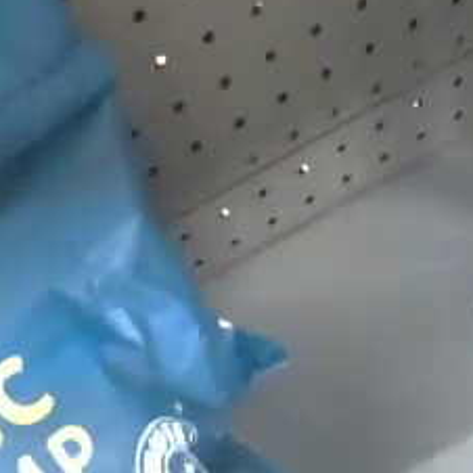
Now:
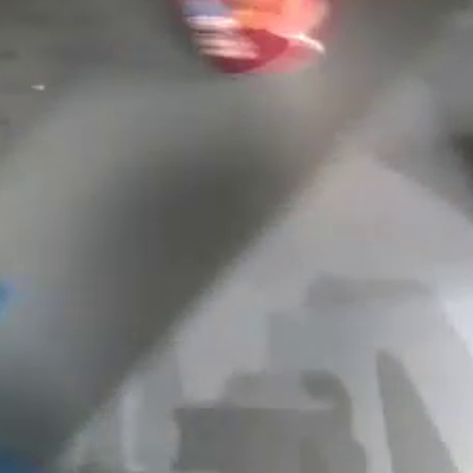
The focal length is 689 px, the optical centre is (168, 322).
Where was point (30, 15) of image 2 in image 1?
[398, 131]
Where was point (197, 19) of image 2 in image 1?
out of view
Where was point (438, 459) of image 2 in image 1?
out of view
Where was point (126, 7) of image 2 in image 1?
out of view
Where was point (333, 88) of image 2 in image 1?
out of view
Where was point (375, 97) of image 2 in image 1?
out of view
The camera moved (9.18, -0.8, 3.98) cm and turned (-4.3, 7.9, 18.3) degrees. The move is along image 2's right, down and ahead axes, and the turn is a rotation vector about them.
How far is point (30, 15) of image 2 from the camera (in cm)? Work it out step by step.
Match in image 1: (398, 131)
Lens distortion: small
Without the rotation = (398, 131) rotated by (4.3, -7.9, -18.3) degrees = (224, 33)
Disparity in x = 224 - 30 = 194 px
Pixels from centre = 224 - 168 = 56 px
Depth = (focal length * move right - pixels from centre * move ahead) / disparity = (689 * 9.18 - 56 * 3.98) / 194 = (6325.02 - 222.88) / 194 = 6102.14 / 194 = 31.5 cm
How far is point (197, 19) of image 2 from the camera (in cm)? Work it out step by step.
Match in image 1: out of view, so can't triangulate
Estimated depth ~ 29.8 cm
